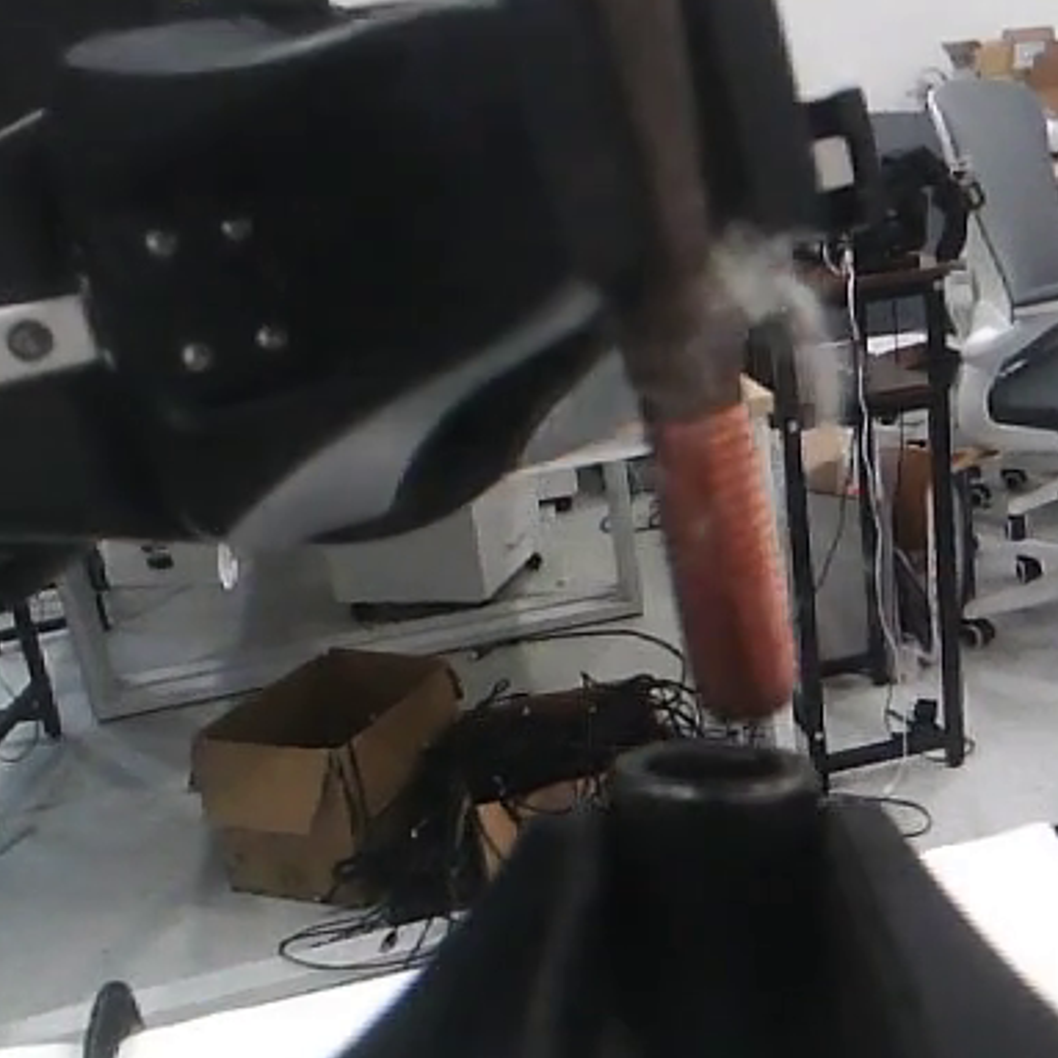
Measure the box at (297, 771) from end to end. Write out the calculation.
True span: about 42.9 cm
Edge pixels: (230, 881), (370, 653)
Span in pixels = sqrt((370 - 230)^2 + (881 - 653)^2) = 268 px
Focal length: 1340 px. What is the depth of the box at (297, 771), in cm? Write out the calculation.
Depth = focal length * true span / span in pixels = 1340 * 42.9 / 268 = 214.5 cm
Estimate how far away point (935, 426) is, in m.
2.167
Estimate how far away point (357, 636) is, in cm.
307.7
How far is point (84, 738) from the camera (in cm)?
280.6
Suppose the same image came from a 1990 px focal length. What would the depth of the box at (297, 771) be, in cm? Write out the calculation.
Depth = focal length * true span / span in pixels = 1990 * 42.9 / 268 = 318.5 cm
